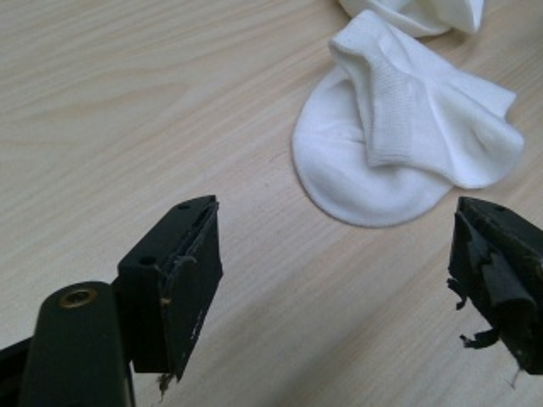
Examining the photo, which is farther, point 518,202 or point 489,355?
point 518,202

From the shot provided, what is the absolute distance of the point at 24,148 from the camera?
0.524 ft

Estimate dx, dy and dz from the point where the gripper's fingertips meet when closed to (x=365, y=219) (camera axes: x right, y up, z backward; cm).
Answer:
(1.8, 0.1, -3.2)

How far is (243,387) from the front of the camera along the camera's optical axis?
115 millimetres

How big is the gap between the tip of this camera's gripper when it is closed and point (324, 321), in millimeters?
35

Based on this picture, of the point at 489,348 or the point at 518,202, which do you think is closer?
the point at 489,348

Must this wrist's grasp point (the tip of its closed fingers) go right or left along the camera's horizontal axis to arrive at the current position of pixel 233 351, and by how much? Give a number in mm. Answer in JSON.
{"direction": "left", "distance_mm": 32}

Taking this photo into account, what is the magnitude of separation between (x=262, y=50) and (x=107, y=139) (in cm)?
9.0

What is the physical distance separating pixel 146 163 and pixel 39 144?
0.148ft

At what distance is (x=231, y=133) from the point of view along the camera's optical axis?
166 millimetres

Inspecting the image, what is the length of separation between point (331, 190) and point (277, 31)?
0.106 metres

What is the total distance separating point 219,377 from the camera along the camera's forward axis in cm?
11.6

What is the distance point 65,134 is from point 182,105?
50mm

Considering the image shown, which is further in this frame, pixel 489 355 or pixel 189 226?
pixel 489 355

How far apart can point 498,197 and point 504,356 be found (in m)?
0.067

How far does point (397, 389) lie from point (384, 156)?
8.6 centimetres

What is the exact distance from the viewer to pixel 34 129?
16.4cm

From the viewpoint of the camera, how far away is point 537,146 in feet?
0.542

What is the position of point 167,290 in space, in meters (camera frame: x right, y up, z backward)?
(-0.019, -0.016, -0.068)

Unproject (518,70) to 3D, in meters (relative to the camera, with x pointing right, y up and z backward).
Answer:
(0.139, 0.075, -0.194)

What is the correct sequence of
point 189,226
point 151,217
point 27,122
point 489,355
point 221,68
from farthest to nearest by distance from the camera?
point 221,68, point 27,122, point 151,217, point 489,355, point 189,226

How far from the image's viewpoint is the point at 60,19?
202 mm

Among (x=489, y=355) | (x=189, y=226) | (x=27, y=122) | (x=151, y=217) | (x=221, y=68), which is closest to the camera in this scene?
(x=189, y=226)

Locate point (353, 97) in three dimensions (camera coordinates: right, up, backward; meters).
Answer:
(0.041, 0.052, -0.178)

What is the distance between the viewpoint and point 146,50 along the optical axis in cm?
19.2

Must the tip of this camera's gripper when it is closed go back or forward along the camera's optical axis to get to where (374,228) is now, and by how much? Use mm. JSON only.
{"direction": "forward", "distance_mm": 31}

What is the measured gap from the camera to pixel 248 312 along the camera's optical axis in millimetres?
126
